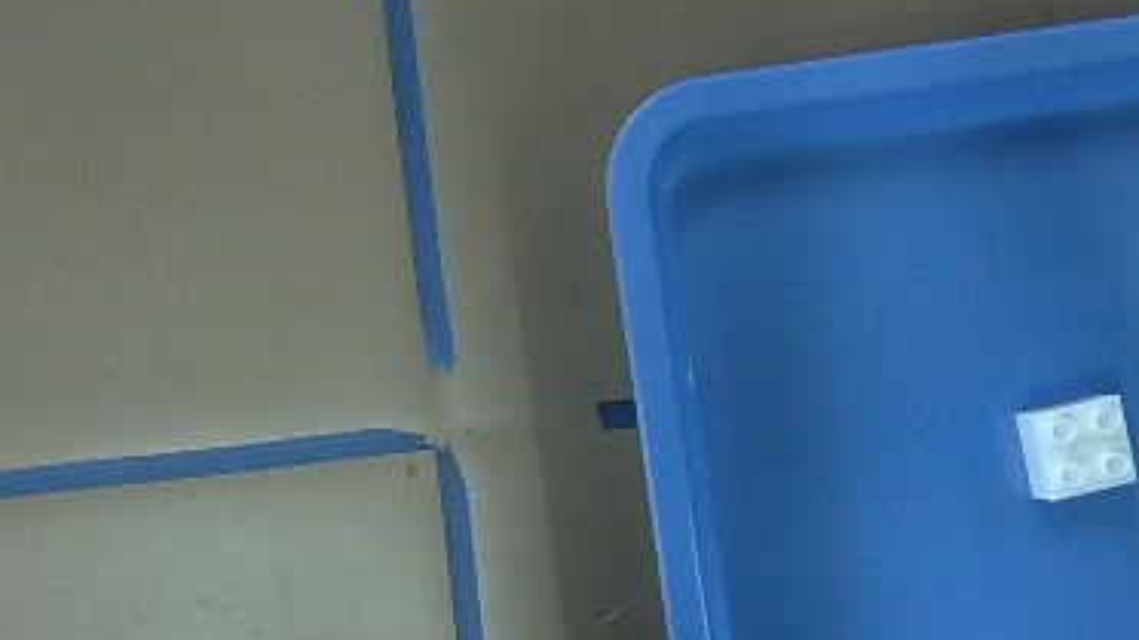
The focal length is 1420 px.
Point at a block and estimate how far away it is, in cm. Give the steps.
Pixel: (1079, 439)
Edge pixels: (1027, 459), (1128, 436)
Size in pixels = √((1128 - 1027)² + (459 - 436)²) = 104 px
Physical size ≈ 3.6 cm
Distance from the camera = focal length × physical size / size in pixels = 1420 × 3.6 / 104 = 49.2 cm
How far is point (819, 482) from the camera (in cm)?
52.0
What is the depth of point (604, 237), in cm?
51.6
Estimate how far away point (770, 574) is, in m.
0.521
